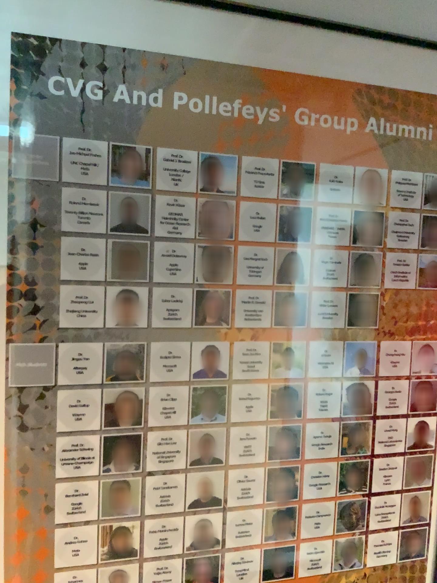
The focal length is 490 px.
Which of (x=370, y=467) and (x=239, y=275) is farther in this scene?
(x=370, y=467)

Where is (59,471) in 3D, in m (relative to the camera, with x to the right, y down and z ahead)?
(-0.27, 0.32, 0.83)

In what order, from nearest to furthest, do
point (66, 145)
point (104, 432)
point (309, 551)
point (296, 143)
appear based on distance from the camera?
point (66, 145), point (104, 432), point (296, 143), point (309, 551)

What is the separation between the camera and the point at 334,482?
0.96 metres

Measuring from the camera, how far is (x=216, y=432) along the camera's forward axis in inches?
35.2

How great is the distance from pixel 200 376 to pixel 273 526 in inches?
13.2

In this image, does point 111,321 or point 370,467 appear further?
point 370,467

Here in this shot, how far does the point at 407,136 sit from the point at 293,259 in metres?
0.34

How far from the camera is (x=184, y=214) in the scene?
854 mm

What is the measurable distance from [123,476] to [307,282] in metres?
0.48

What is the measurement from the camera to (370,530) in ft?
3.27

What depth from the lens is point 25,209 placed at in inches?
30.8

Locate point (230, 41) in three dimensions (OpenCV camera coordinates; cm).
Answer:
(2, -43, 85)

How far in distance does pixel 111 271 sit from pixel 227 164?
0.91ft

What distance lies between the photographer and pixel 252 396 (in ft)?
2.98

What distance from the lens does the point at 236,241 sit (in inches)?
34.7

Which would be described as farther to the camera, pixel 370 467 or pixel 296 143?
pixel 370 467

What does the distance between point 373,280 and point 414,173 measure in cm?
23

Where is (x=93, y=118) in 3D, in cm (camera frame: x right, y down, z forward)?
(-20, -27, 80)

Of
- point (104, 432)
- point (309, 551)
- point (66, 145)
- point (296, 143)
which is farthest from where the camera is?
point (309, 551)

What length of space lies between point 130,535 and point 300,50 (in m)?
0.93

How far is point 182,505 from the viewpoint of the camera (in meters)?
0.89

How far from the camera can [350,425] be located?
97 centimetres
